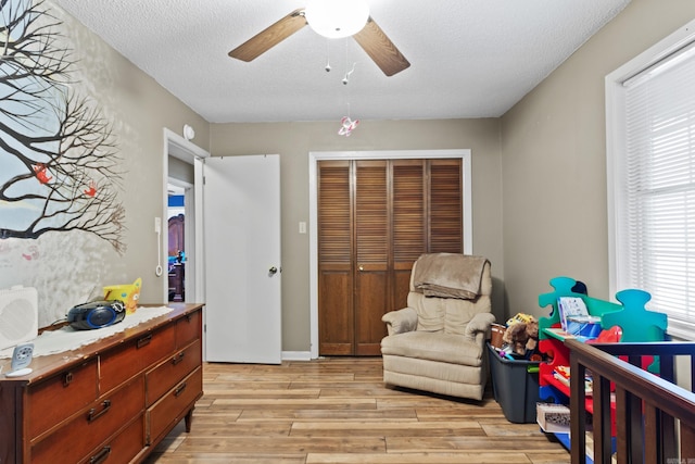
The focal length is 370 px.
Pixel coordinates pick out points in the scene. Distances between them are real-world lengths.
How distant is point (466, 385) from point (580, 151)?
5.92ft

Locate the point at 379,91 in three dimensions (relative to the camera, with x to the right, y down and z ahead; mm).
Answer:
(269, -1175, 3109)

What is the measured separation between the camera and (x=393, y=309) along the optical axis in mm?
3861

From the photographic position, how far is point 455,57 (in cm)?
251

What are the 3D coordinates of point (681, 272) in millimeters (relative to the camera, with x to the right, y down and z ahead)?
(1565, 188, 1737)

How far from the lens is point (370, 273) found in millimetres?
3883

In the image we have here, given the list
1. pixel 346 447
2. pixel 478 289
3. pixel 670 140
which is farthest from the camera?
pixel 478 289

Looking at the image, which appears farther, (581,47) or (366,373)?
(366,373)

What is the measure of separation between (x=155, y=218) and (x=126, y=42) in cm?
117

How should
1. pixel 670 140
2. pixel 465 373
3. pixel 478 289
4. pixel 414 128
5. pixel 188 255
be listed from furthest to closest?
pixel 188 255, pixel 414 128, pixel 478 289, pixel 465 373, pixel 670 140

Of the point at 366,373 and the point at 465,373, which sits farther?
the point at 366,373

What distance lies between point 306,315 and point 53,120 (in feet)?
8.80

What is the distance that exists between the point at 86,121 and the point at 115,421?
61.9 inches

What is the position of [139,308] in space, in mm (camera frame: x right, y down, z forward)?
(-1301, 476, 2320)

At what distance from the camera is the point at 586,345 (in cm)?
130

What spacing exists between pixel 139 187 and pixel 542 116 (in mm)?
3067

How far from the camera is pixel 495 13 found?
2012 millimetres

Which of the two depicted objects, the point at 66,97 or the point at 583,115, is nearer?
the point at 66,97

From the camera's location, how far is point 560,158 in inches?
105

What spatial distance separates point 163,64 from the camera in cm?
256

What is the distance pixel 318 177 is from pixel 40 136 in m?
2.44

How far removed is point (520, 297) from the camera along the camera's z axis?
11.1 ft

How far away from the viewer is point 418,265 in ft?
11.6
